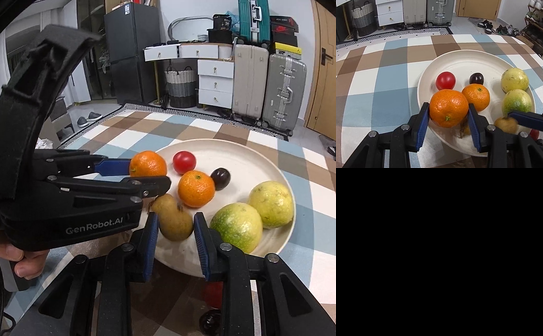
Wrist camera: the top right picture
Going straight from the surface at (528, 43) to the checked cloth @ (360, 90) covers 63.1 inches.
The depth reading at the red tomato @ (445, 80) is 6.3 inches.
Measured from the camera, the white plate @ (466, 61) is 8.8 inches away.
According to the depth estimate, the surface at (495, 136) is 2.7 inches from the camera.
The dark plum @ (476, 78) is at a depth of 6.8 inches.
